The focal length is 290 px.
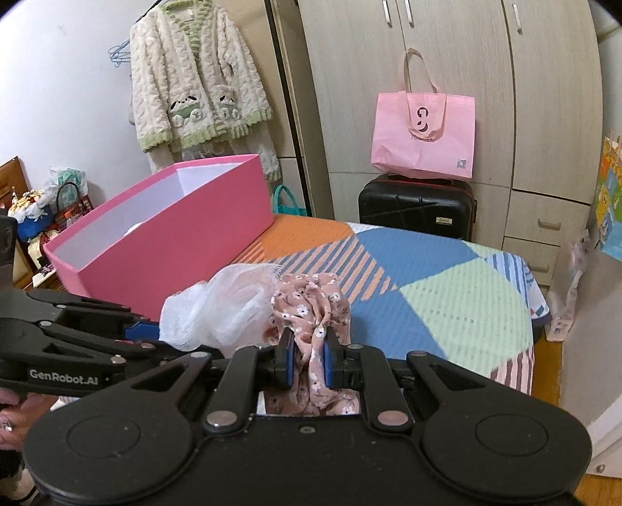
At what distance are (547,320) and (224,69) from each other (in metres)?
1.294

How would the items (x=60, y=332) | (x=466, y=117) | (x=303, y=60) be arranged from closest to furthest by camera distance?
(x=60, y=332) < (x=466, y=117) < (x=303, y=60)

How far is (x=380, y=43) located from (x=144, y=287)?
0.968 meters

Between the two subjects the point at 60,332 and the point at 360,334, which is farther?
the point at 360,334

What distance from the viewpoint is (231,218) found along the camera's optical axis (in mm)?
358

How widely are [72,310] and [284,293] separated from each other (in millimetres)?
144

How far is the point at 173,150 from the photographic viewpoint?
3.131 ft

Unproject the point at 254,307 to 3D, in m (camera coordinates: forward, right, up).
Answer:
(0.144, -0.026, -0.019)

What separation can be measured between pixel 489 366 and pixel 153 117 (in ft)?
3.590

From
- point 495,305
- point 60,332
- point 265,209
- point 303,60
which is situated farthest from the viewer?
point 303,60

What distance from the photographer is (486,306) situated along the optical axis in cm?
24.1

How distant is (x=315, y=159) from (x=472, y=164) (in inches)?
30.82

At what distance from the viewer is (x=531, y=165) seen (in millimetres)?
696

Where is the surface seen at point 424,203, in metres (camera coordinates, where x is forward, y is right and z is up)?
(0.766, 0.336, 0.186)

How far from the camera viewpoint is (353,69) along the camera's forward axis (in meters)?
0.816

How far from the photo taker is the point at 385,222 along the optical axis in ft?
2.842

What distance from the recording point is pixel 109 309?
17.5 cm

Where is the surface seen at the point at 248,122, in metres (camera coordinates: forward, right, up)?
(1.070, -0.238, 0.603)

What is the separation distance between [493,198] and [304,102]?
2.882 feet

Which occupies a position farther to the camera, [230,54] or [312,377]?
[230,54]

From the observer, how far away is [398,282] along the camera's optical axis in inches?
11.40

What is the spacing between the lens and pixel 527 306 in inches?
9.31

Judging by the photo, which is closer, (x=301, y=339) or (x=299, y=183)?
(x=301, y=339)
